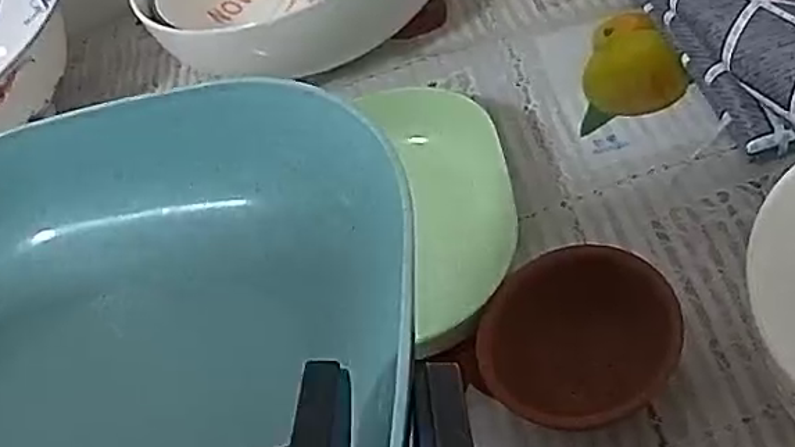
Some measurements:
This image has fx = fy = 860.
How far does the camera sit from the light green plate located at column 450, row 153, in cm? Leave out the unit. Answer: 38.9
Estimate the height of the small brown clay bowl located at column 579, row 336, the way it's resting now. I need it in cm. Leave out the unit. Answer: 2.8
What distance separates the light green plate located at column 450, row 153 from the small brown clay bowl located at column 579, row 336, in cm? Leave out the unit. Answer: 11.9
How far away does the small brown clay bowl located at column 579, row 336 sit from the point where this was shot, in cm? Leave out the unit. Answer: 30.1
